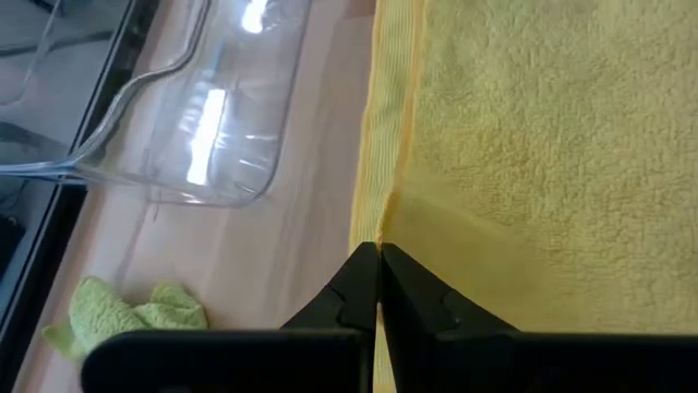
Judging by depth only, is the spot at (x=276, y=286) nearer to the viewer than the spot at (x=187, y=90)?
yes
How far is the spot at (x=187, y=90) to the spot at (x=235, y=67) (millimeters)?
50
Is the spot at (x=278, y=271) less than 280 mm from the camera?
yes
